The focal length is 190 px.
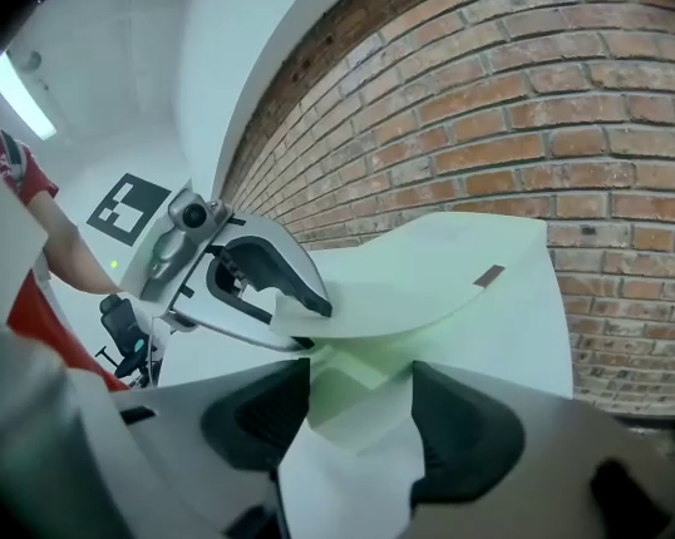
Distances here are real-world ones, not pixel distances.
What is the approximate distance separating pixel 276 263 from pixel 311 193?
66.7cm

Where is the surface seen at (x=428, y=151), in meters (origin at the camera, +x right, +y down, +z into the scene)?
(0.202, -0.274, 0.362)

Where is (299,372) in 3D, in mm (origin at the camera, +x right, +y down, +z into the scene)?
(-19, 50, 85)

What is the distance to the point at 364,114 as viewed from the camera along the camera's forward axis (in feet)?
1.376

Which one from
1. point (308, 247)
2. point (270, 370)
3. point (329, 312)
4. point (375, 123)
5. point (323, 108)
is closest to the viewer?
point (270, 370)

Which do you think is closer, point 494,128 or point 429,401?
point 429,401

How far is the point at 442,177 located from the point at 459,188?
0.048 metres

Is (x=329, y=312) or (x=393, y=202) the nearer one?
(x=329, y=312)

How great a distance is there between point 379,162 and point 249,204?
1200 millimetres

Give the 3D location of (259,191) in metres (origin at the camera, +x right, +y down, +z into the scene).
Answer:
(-0.495, -0.485, 1.108)

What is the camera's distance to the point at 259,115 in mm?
741

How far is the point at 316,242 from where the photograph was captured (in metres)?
0.907

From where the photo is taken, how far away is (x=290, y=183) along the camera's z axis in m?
0.823

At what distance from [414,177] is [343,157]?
24.8 centimetres

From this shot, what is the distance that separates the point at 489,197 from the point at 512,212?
0.192 ft

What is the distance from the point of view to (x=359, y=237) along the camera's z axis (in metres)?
0.680

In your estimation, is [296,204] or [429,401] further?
[296,204]

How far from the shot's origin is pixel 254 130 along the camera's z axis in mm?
830

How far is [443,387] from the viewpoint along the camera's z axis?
0.211ft

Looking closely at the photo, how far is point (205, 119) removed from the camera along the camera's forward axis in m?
0.906

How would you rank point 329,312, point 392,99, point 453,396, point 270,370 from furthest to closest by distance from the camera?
point 392,99
point 329,312
point 270,370
point 453,396

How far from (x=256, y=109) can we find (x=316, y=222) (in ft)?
2.121

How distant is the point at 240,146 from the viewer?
1.020 m
